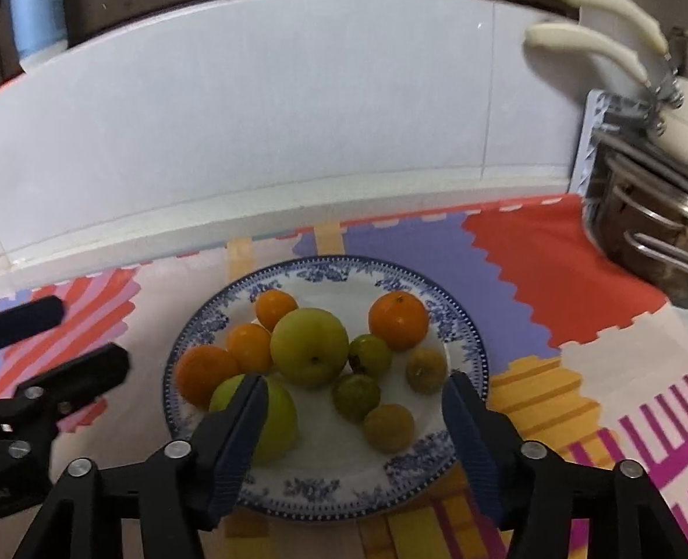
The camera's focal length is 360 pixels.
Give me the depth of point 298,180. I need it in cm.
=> 33.8 centimetres
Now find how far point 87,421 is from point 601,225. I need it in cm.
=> 52.3 centimetres
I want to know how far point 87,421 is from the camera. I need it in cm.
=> 20.1 centimetres
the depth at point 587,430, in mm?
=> 179 millimetres
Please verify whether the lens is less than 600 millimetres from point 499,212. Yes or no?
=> yes
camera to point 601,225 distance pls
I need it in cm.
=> 32.6 centimetres
